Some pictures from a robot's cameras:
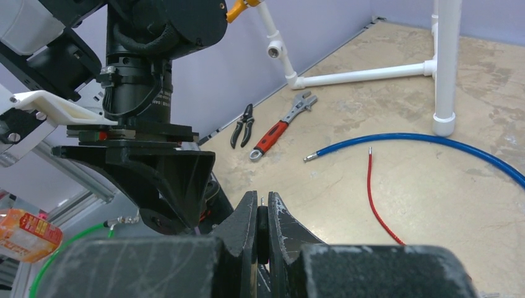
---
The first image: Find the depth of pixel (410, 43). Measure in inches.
28.6 inches.
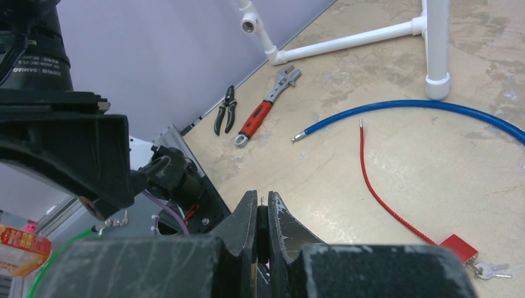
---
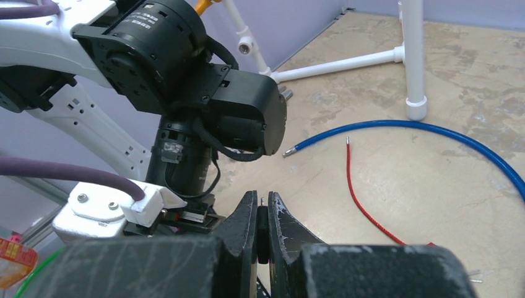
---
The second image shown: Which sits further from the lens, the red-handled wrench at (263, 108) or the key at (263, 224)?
The red-handled wrench.
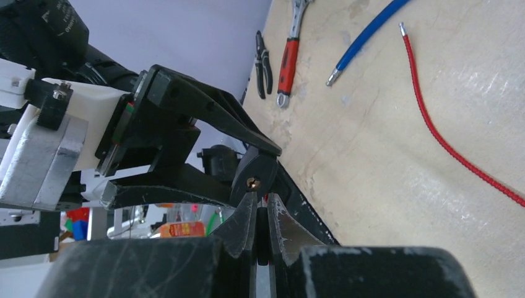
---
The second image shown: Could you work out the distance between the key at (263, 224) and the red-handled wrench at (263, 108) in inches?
22.0 inches.
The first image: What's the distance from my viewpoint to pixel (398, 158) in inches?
20.0 inches.
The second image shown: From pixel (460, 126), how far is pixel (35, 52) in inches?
20.9 inches.
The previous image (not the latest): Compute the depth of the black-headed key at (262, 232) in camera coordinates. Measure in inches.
3.5 inches.
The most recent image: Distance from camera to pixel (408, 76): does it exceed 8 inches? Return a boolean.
True
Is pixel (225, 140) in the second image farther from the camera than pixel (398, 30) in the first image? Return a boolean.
False
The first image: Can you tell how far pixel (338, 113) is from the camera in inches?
25.8 inches.
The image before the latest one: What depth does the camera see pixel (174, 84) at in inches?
8.1 inches.
